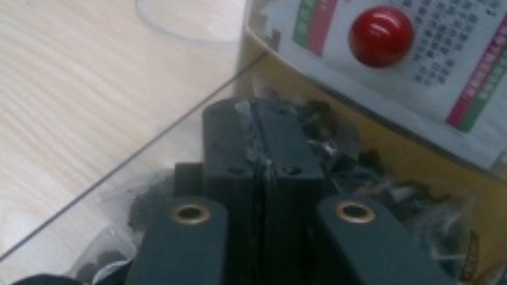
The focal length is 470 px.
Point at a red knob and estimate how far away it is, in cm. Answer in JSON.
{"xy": [382, 35], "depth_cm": 13.0}
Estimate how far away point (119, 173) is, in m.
0.173
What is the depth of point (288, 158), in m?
0.087
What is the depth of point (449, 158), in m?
0.145
